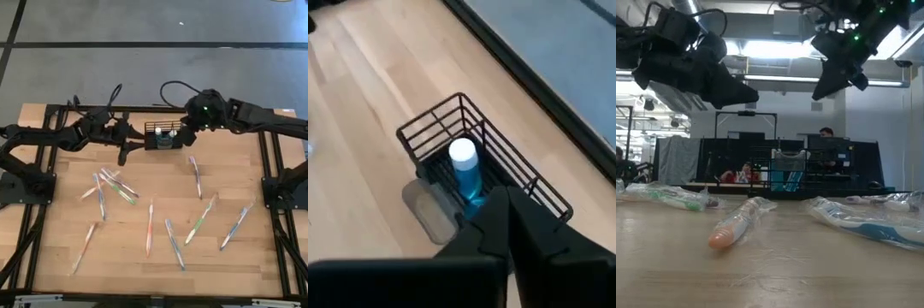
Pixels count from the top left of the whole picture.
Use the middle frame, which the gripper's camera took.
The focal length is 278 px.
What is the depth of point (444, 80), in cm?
39.8
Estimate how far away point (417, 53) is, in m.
0.422
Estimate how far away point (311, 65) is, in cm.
41.4
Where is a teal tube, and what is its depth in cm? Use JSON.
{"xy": [466, 175], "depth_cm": 25.5}
